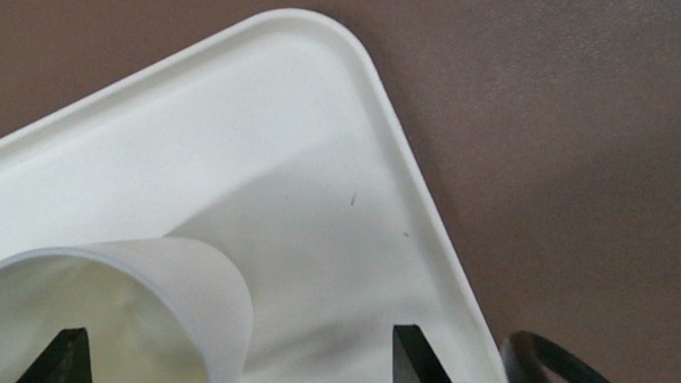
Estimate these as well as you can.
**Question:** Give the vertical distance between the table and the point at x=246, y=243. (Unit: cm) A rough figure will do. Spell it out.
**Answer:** zero centimetres

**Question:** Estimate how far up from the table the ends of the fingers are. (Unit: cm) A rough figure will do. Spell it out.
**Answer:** four centimetres

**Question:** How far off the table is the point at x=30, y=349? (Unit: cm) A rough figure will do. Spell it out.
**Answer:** five centimetres

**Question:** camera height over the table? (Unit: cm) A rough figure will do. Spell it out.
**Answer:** twenty centimetres

